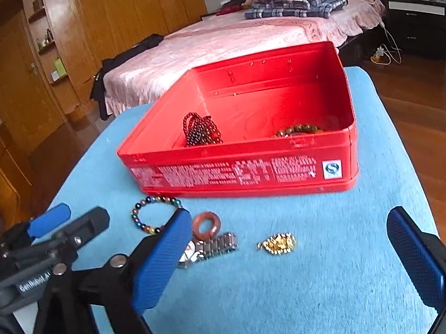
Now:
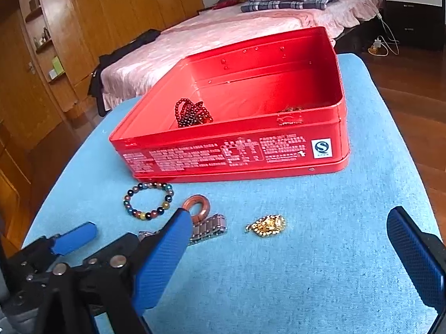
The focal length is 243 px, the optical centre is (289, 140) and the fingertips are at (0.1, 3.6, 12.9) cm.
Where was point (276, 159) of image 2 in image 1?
[287, 178]
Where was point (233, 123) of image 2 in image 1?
[245, 144]
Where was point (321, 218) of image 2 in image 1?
[331, 237]
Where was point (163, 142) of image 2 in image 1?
[173, 159]
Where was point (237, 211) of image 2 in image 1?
[247, 229]
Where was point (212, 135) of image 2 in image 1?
[223, 155]
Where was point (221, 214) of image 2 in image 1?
[232, 232]
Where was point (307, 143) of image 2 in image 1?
[318, 164]
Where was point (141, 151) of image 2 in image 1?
[149, 166]
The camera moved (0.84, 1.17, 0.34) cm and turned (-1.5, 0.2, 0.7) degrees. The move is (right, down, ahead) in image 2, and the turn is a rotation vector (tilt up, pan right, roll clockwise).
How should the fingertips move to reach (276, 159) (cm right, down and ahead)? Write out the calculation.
Match in image 1: (287, 178)
Lens distortion: small
Corrected for the turn = (287, 178) rotated by (1.5, -0.2, -0.7) degrees = (287, 172)
Parallax in y = 172 - 159 = 13 px
Pixels from centre = 172 - 140 = 32 px
Depth = (focal length × move down - pixels from centre × move ahead) / parallax = (243 × 1.17 - 32 × 0.34) / 13 = (284.31 - 10.88) / 13 = 273.43 / 13 = 21.0 cm
Right of the camera = (x - centre x) × depth / focal length = (276 - 289) × 21.0 / 243 = -1.1 cm
Down from the camera = (y - centre y) × depth / focal length = (159 - 140) × 21.0 / 243 = 1.6 cm
Offset = (right, down, depth) - fingertips = (-1.1, 1.6, 21.0) - (0.1, 3.6, 12.9) = (-1.2, -2.0, 8.1) cm
Would closing now pinch that exact spot? no
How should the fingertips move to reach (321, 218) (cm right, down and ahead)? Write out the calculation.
Match in image 1: (331, 237)
Lens distortion: too large to triangulate
Depth by eye ≈ 17.7 cm
Right of the camera ≈ 2.4 cm
Down from the camera ≈ 6.0 cm
Offset = (right, down, depth) - fingertips = (2.4, 6.0, 17.7) - (0.1, 3.6, 12.9) = (2.3, 2.4, 4.8) cm
Would closing now pinch that exact spot? no
